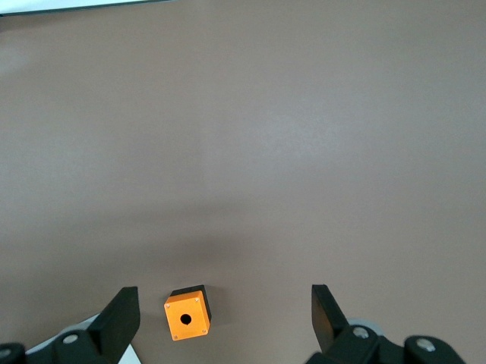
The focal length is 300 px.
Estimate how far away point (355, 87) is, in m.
0.598
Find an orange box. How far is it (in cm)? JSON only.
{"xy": [187, 312], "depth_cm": 57.6}
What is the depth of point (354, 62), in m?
0.594
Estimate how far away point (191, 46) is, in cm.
60.1
